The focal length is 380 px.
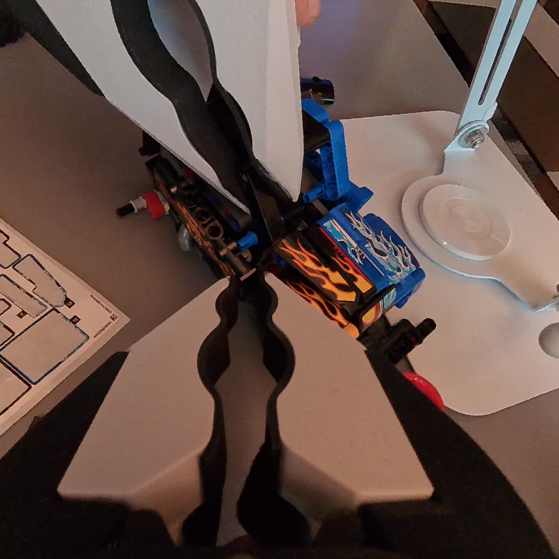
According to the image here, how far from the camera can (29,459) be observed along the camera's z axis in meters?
0.062

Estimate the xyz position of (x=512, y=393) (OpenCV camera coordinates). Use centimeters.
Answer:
(12.4, 6.3, 21.4)

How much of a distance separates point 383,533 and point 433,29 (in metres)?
0.497

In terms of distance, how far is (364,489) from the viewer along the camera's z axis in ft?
0.205

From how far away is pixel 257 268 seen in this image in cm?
15.5

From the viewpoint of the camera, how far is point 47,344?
0.172 m

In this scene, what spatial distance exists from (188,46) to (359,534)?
15.5 cm

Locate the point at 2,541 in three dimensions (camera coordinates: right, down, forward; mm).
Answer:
(-41, 39, 50)

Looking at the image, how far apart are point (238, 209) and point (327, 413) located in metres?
0.102

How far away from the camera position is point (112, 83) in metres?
0.124

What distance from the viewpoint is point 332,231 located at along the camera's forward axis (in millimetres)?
162

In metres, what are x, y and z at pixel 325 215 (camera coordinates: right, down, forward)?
(0.019, -0.026, 0.168)

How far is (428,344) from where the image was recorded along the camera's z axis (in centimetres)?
21.9

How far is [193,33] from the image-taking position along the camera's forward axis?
0.144 metres

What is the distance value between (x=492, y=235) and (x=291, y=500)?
0.801 feet

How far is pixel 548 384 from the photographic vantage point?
8.74 inches
